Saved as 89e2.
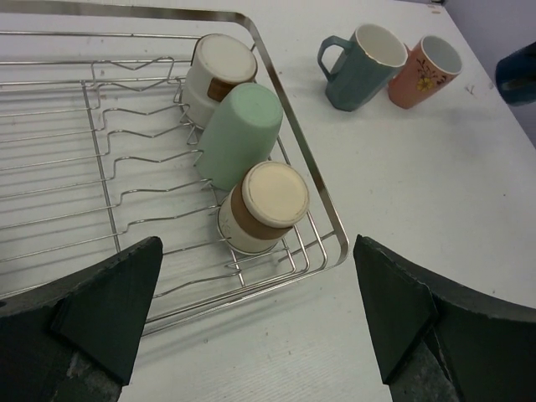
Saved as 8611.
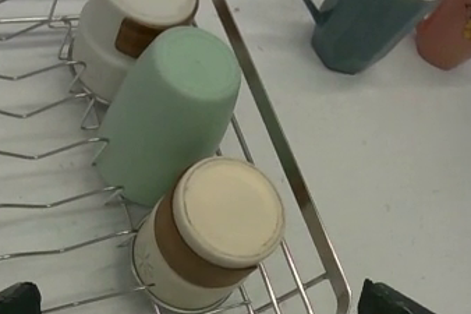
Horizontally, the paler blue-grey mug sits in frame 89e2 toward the right.
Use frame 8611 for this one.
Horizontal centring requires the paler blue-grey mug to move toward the left.
